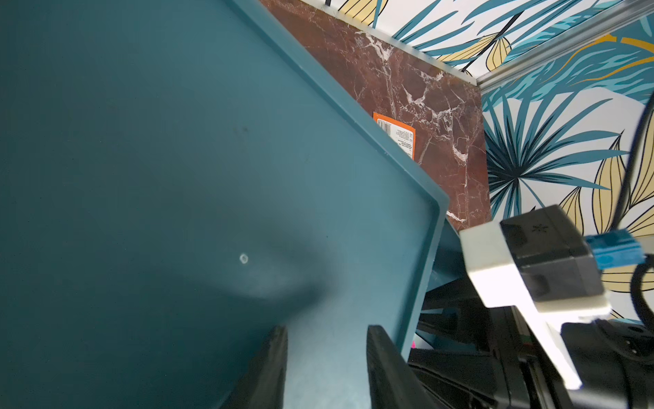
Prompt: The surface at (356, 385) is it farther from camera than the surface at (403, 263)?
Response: No.

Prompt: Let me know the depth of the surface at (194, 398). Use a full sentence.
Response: The camera is separated from the surface at (194, 398) by 77 millimetres.

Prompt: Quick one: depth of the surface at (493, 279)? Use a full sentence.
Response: The surface at (493, 279) has a depth from the camera of 108 millimetres.

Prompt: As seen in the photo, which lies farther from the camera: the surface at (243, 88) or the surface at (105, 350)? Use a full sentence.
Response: For the surface at (243, 88) versus the surface at (105, 350), the deeper object is the surface at (243, 88).

